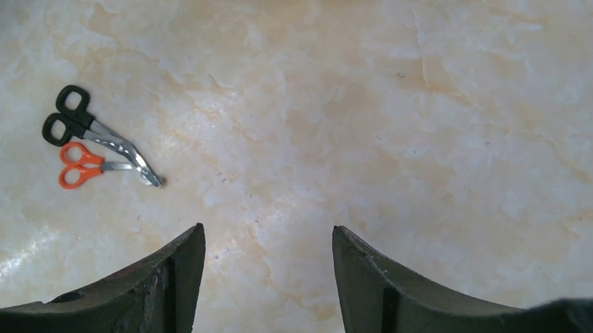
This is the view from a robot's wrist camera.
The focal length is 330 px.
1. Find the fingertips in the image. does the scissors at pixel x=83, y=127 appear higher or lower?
Higher
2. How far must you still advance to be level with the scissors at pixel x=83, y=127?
Around 17.2 cm
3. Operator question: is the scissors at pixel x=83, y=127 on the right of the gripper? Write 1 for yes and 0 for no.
0
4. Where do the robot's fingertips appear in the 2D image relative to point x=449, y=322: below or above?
Above
